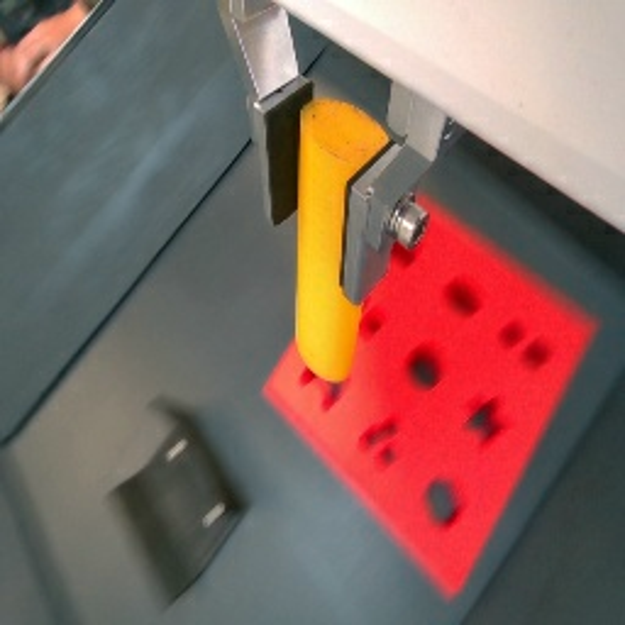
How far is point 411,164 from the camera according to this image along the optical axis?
10.5 cm

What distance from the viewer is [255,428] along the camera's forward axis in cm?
45.4

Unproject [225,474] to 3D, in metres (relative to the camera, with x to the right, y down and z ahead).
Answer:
(-0.092, 0.141, 0.441)

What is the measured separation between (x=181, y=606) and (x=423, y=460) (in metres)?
0.294

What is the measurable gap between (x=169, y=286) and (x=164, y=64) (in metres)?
0.224

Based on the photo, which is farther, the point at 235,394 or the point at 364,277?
the point at 235,394

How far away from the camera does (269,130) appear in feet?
0.421

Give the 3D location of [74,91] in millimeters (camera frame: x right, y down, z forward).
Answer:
(-294, -211, 479)

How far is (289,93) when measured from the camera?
128 millimetres

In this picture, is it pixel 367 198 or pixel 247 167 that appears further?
pixel 247 167

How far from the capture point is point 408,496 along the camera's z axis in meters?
0.354

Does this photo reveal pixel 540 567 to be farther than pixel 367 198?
Yes

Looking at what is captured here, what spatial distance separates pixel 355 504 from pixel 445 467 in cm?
10.6

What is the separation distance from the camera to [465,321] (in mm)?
383

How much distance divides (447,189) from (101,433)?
0.505 meters

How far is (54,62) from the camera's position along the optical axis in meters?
0.468

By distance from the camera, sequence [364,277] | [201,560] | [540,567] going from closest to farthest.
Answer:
[364,277] < [540,567] < [201,560]

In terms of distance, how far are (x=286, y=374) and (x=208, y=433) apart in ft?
0.420

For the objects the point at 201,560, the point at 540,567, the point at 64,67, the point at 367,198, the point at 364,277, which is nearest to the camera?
the point at 367,198

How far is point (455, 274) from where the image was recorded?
39.7cm

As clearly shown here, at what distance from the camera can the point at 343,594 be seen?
391 mm

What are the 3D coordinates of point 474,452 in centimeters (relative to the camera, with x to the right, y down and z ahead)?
(15.7, 9.8, 35.1)

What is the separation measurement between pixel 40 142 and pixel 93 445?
29.8cm
